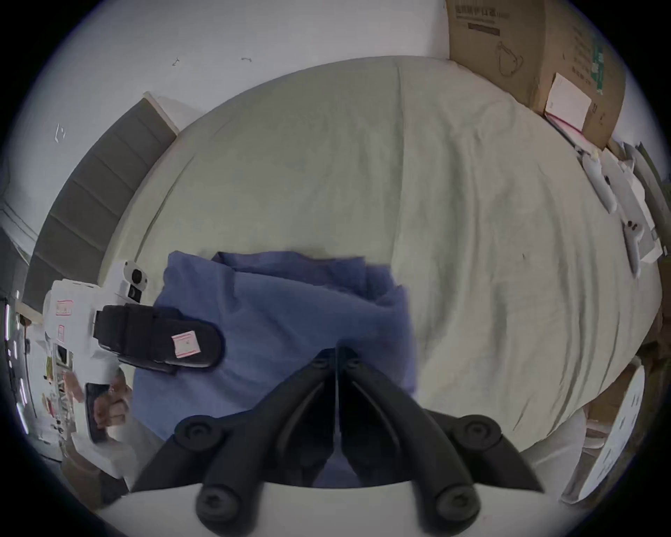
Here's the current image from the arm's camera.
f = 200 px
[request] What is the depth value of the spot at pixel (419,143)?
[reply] Its depth is about 20.6 centimeters.
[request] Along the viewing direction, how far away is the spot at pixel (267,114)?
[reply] About 35.8 centimeters from the camera.
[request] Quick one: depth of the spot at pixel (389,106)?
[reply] 26.0 centimeters.
